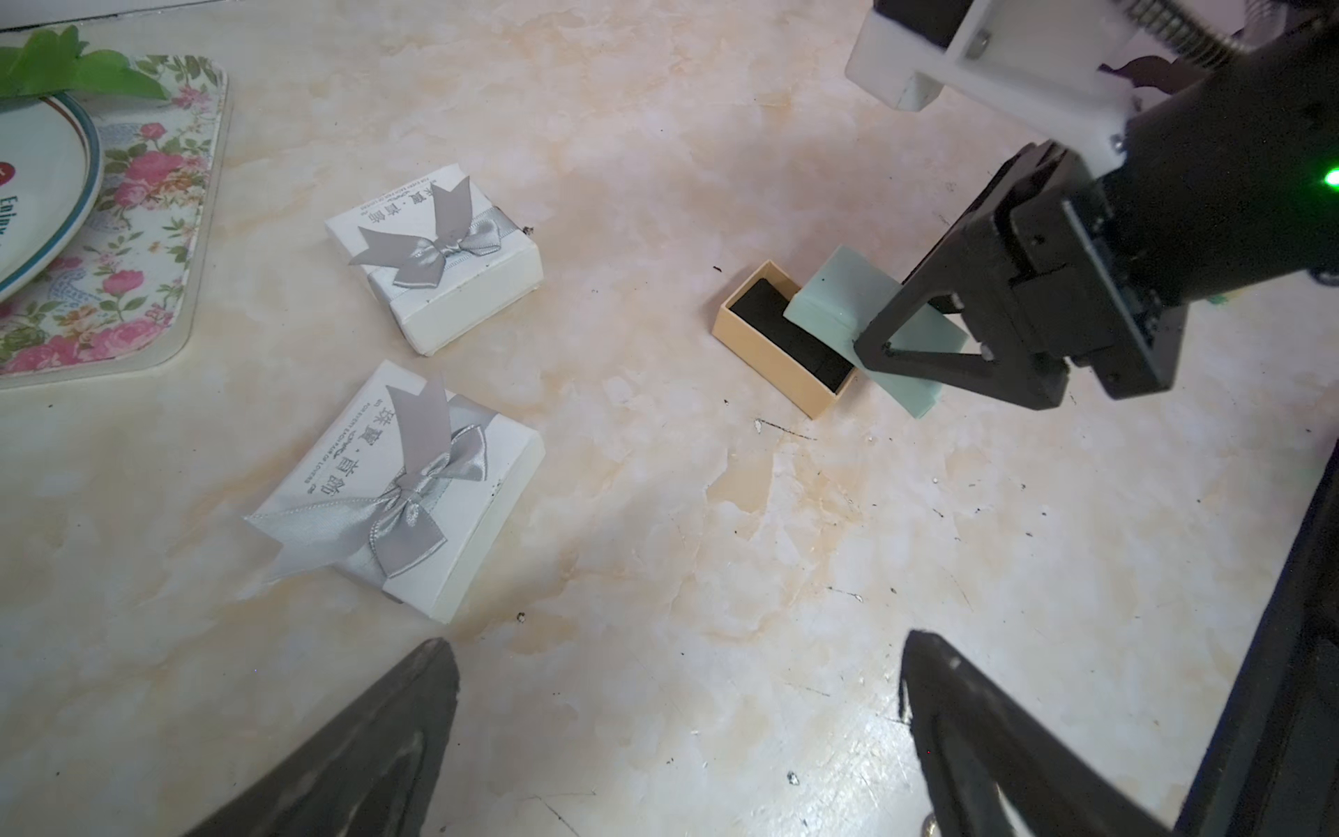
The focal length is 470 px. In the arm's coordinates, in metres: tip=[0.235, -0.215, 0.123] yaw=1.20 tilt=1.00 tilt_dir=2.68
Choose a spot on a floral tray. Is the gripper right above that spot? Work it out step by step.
Floral tray: at (127, 333)
Going straight down, the gripper lands at: (636, 678)
Offset right in the picture ~ -0.248 m
Offset up in the picture ~ 0.132 m
Picture right, in the arm's axes = (cos(yaw), sin(yaw)) = (cos(1.20), sin(1.20)) = (0.362, 0.932)
Picture up, in the arm's axes = (-sin(yaw), cos(yaw)) = (-0.932, 0.362)
Move = offset right * picture right + offset up * picture up = -0.248 * (0.362, 0.932) + 0.132 * (-0.932, 0.362) = (-0.213, -0.183) m
New position = tip + move = (0.235, -0.215) + (-0.213, -0.183) = (0.022, -0.398) m
Distance to move = sqrt((-0.213)**2 + (-0.183)**2) = 0.281 m
Lined up (within 0.02 m)? 0.281 >= 0.02, so no
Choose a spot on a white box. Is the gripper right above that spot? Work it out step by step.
White box: at (485, 283)
Going straight down, the gripper lands at: (636, 678)
Offset right in the picture ~ -0.085 m
Offset up in the picture ~ 0.160 m
Picture right, in the arm's axes = (cos(yaw), sin(yaw)) = (cos(1.20), sin(1.20)) = (0.362, 0.932)
Picture up, in the arm's axes = (-sin(yaw), cos(yaw)) = (-0.932, 0.362)
Move = offset right * picture right + offset up * picture up = -0.085 * (0.362, 0.932) + 0.160 * (-0.932, 0.362) = (-0.180, -0.021) m
New position = tip + move = (0.235, -0.215) + (-0.180, -0.021) = (0.055, -0.236) m
Distance to move = sqrt((-0.180)**2 + (-0.021)**2) = 0.181 m
Lined up (within 0.02 m)? 0.181 >= 0.02, so no
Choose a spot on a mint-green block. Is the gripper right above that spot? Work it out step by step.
Mint-green block: at (848, 291)
Going straight down, the gripper lands at: (636, 678)
Offset right in the picture ~ 0.096 m
Offset up in the picture ~ 0.159 m
Picture right, in the arm's axes = (cos(yaw), sin(yaw)) = (cos(1.20), sin(1.20)) = (0.362, 0.932)
Picture up, in the arm's axes = (-sin(yaw), cos(yaw)) = (-0.932, 0.362)
Move = offset right * picture right + offset up * picture up = 0.096 * (0.362, 0.932) + 0.159 * (-0.932, 0.362) = (-0.113, 0.147) m
New position = tip + move = (0.235, -0.215) + (-0.113, 0.147) = (0.122, -0.068) m
Distance to move = sqrt((-0.113)**2 + 0.147**2) = 0.185 m
Lined up (within 0.02 m)? 0.185 >= 0.02, so no
